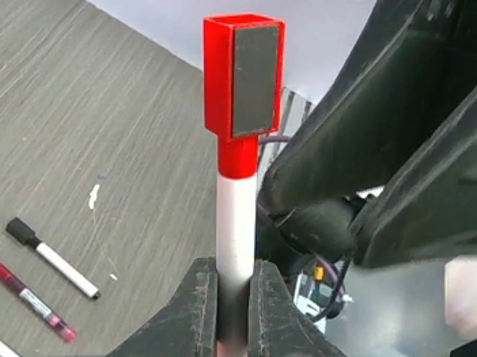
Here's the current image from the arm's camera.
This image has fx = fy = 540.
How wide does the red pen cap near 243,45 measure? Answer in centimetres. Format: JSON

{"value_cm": 1.6}

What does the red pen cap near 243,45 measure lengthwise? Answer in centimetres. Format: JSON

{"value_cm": 3.4}

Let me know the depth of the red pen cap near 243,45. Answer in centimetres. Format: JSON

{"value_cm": 10.1}

